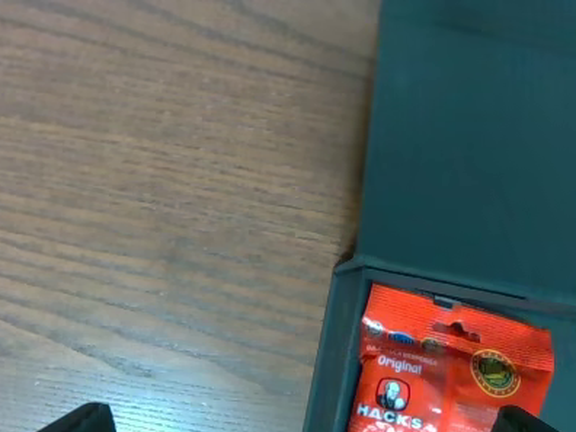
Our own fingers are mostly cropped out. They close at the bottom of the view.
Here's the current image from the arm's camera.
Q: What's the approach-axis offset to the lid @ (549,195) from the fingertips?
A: Roughly 158 mm ahead of the tips.
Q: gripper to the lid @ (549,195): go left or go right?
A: Looks like right.
